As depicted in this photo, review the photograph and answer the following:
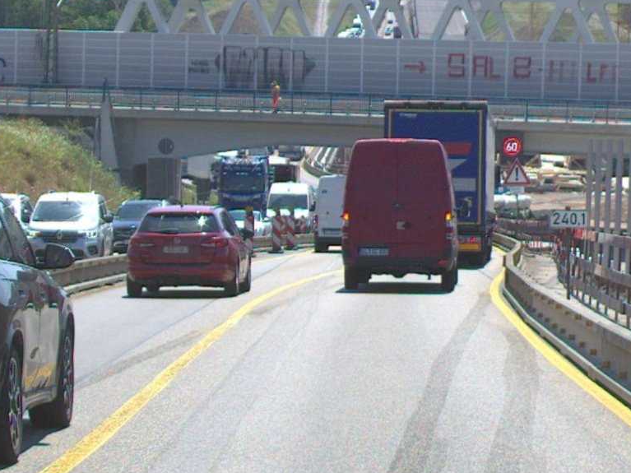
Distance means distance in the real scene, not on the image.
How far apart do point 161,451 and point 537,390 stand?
6.67 meters

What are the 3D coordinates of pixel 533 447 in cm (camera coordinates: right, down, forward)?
(139, 134, 1790)

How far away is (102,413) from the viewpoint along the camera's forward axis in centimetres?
2048

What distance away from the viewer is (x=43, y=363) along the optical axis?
1629cm

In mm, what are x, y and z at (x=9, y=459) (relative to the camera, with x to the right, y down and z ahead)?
(-1653, 1198, 15293)

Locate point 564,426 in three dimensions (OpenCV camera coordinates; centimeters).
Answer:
(173, 131, 1959)

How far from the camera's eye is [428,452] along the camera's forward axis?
17.6 m

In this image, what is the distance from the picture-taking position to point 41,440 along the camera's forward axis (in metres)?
18.1

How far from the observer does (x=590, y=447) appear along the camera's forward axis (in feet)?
58.7

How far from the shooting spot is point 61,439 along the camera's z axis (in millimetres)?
18052

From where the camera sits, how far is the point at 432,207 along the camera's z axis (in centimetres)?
4826

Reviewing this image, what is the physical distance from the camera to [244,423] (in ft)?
64.1

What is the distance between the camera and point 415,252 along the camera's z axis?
48.1 m
